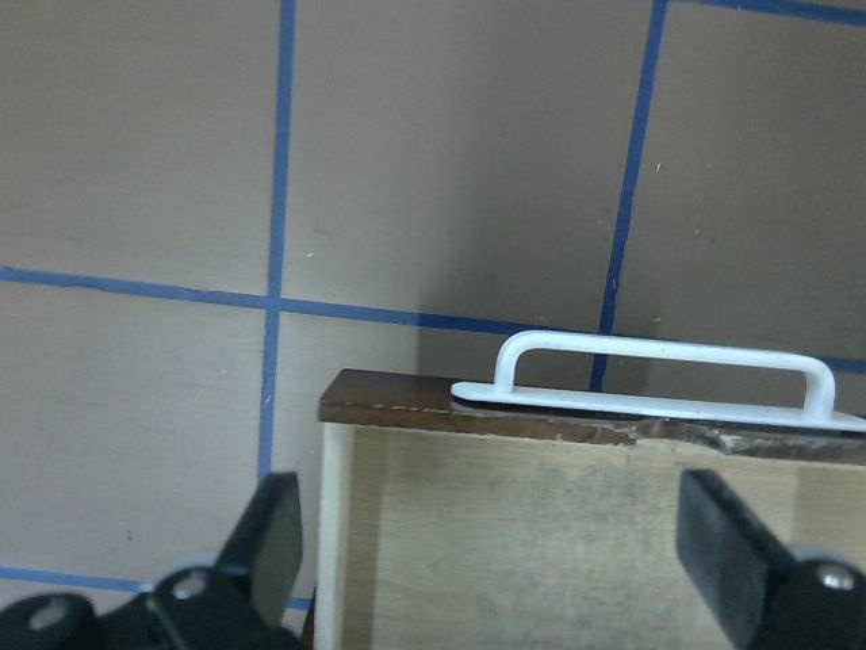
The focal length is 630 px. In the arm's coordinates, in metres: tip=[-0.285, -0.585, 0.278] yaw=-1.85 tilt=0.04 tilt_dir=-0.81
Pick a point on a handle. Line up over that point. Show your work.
Handle: pixel (819, 398)
Going straight down, the gripper lands at: (461, 306)
Gap right in the image ≈ 0.170 m
Gap up in the image ≈ -0.027 m
Image right, in the arm's axes = (cos(yaw), sin(yaw)) = (cos(-1.85), sin(-1.85)) = (-0.276, -0.961)
Image up, in the arm's axes = (-sin(yaw), cos(yaw)) = (0.961, -0.276)
Move = gap right × image right + gap up × image up = 0.170 × (-0.276, -0.961) + (-0.027) × (0.961, -0.276) = (-0.073, -0.156) m
New position = tip + move = (-0.285, -0.585) + (-0.073, -0.156) = (-0.358, -0.741) m
Length of the move = √((-0.073)² + (-0.156)²) = 0.172 m
Lined up before the move (within 0.02 m)? 0.172 ≥ 0.02, so no
